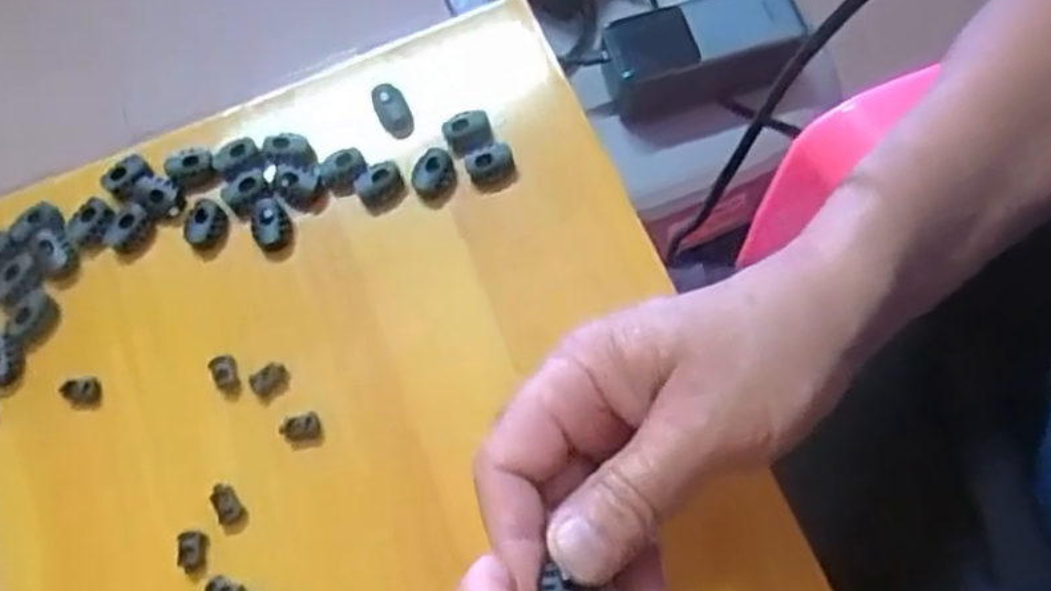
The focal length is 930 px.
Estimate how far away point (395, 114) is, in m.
0.430
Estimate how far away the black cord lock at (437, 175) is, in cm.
41.6
